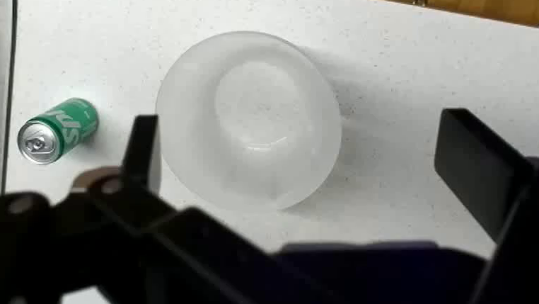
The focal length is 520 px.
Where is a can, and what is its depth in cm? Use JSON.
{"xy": [54, 130], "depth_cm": 60.0}
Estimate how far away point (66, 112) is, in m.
0.64
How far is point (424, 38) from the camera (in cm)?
57.1
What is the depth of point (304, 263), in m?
0.09
